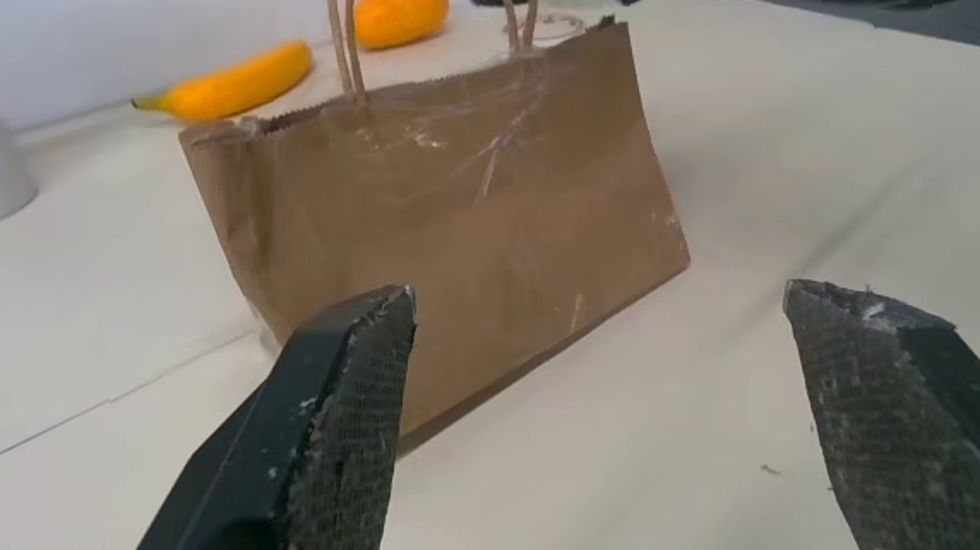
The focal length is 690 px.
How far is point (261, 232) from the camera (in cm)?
22.9
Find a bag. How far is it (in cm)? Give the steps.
Position in the image: (448, 242)
Edges: (209, 211), (610, 22)
Size in pixels = √((610 − 209)² + (211 − 22)²) = 443 px
Real size ≈ 17.3 cm
Distance = focal length × real size ÷ size in pixels = 690 × 17.3 ÷ 443 = 26.9 cm
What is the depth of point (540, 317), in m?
0.290
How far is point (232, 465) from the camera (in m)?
0.062
